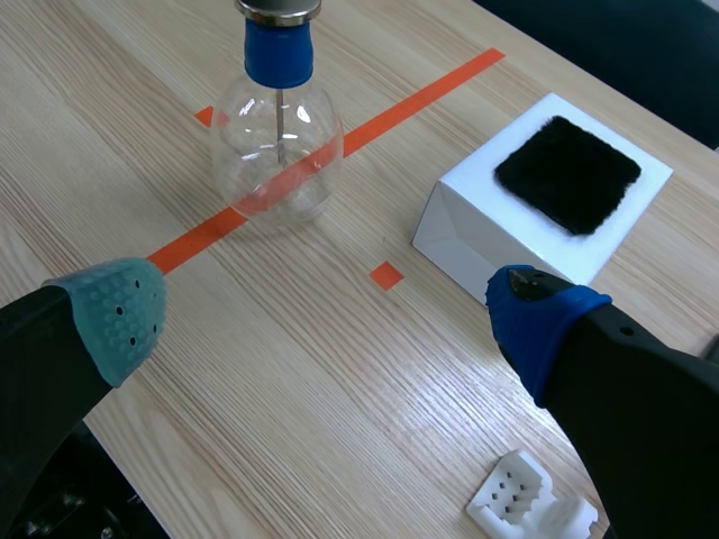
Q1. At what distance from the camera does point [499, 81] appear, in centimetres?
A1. roughly 48.4 centimetres

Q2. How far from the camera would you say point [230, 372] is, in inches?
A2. roughly 11.1 inches

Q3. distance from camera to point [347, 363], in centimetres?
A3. roughly 29.6 centimetres

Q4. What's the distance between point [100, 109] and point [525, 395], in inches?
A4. roughly 16.3 inches

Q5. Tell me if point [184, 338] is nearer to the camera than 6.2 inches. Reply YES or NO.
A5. NO

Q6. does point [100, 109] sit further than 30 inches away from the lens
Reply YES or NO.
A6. NO

